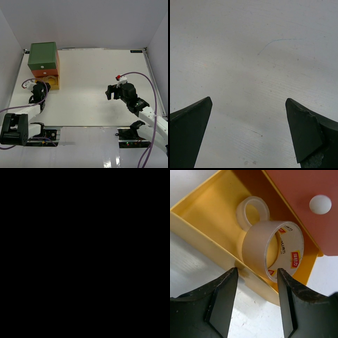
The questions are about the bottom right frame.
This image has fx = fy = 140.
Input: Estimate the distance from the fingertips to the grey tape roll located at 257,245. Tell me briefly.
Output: 0.031 m from the fingertips.
